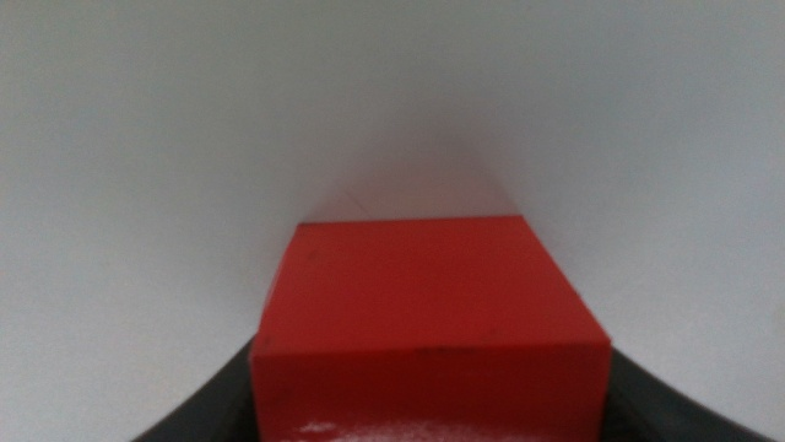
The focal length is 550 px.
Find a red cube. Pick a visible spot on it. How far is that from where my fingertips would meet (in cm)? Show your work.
Where the fingertips would meet: at (410, 366), depth ≈ 11.9 cm
Red cube: at (429, 321), depth ≈ 8.3 cm
Forward = object depth − fingertip depth = 8.3 − 11.9 = -3.6 cm
Right of the fingertips ≈ 0.2 cm
Down from the fingertips ≈ -1.6 cm
Straight-line distance = √(forward² + right² + down²) = √((-3.6)² + 0.2² + (-1.6)²) = 3.9 cm
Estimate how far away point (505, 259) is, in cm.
10.3
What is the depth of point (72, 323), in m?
0.121
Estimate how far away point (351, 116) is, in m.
0.109
